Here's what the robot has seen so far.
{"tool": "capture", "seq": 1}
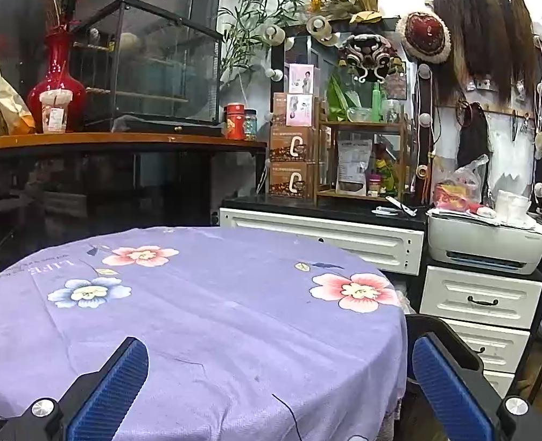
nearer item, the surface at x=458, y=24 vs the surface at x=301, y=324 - The surface at x=301, y=324.
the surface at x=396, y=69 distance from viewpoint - 123.0cm.
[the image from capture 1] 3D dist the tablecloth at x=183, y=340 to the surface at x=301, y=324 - 14.8cm.
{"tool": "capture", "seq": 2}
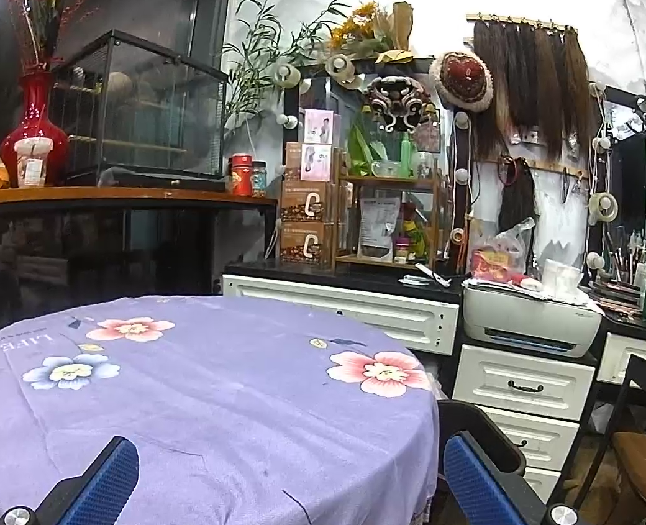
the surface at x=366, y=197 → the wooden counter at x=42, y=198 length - 103.6cm.
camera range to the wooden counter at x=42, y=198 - 65.2cm.
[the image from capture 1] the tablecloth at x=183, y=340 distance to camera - 35.1cm.
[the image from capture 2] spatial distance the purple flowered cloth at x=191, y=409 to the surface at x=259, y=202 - 119.6cm.
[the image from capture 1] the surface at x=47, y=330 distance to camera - 33.1cm.
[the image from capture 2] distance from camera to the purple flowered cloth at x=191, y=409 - 36.3cm.
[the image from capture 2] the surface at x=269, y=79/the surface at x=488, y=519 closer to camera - The surface at x=488, y=519.
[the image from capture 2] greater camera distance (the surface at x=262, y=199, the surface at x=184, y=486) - The surface at x=262, y=199.
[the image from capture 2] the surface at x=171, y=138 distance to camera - 142.8cm.
